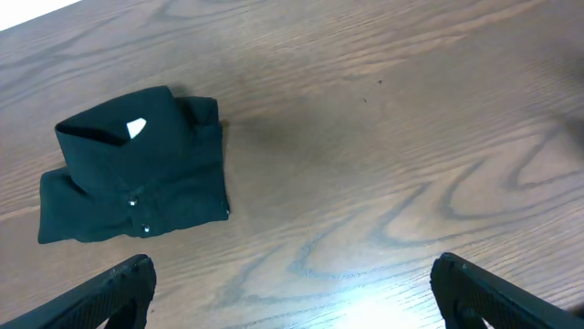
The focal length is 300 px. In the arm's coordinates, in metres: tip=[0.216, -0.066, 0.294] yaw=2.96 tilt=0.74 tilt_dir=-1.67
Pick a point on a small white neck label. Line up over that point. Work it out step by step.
Small white neck label: at (137, 124)
Where the gripper would land: (309, 255)
Gap right in the picture: about -0.241 m
Gap up in the picture: about 0.173 m
Picture right, in the arm's axes = (cos(yaw), sin(yaw)) = (cos(2.96), sin(2.96)) = (-0.984, 0.181)
Picture up, in the arm's axes = (-sin(yaw), cos(yaw)) = (-0.181, -0.984)
Move = gap right * picture right + gap up * picture up = -0.241 * (-0.984, 0.181) + 0.173 * (-0.181, -0.984) = (0.206, -0.214) m
New position = tip + move = (0.216, -0.066) + (0.206, -0.214) = (0.422, -0.280) m
Distance to move = sqrt(0.206^2 + (-0.214)^2) = 0.297 m
Lined up to begin with (within 0.02 m)? 0.297 >= 0.02, so no
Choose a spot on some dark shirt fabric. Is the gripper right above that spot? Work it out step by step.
Dark shirt fabric: at (139, 185)
Where the gripper would land: (309, 255)
Gap right in the picture: about -0.209 m
Gap up in the picture: about 0.081 m
Picture right, in the arm's axes = (cos(yaw), sin(yaw)) = (cos(2.96), sin(2.96)) = (-0.984, 0.181)
Picture up, in the arm's axes = (-sin(yaw), cos(yaw)) = (-0.181, -0.984)
Move = gap right * picture right + gap up * picture up = -0.209 * (-0.984, 0.181) + 0.081 * (-0.181, -0.984) = (0.191, -0.118) m
New position = tip + move = (0.216, -0.066) + (0.191, -0.118) = (0.407, -0.184) m
Distance to move = sqrt(0.191^2 + (-0.118)^2) = 0.225 m
Lined up (within 0.02 m)? 0.225 >= 0.02, so no
